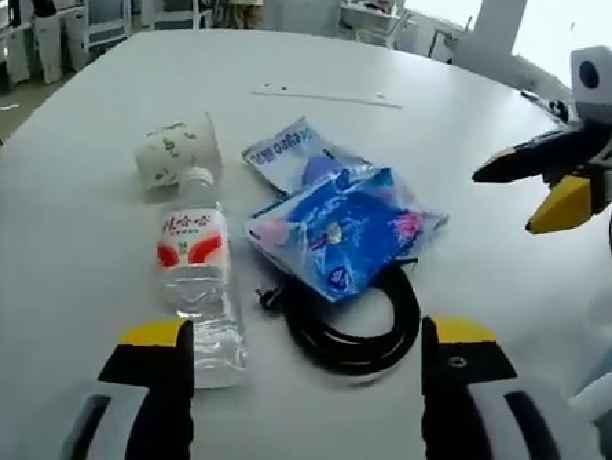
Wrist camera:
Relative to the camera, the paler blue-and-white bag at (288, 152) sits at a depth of 0.330 m.
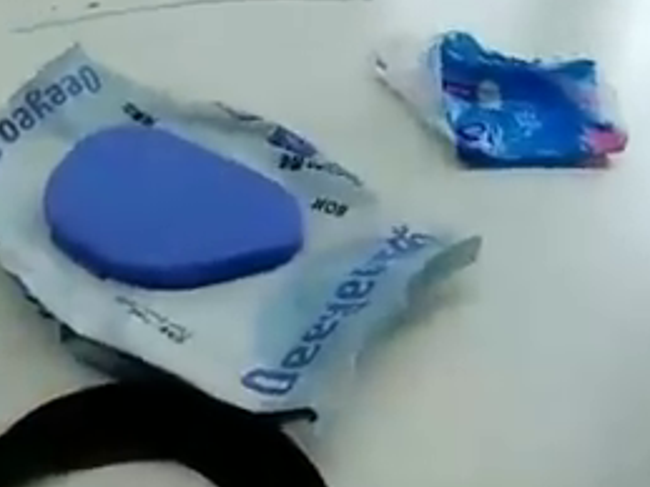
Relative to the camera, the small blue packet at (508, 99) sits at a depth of 0.285 m.
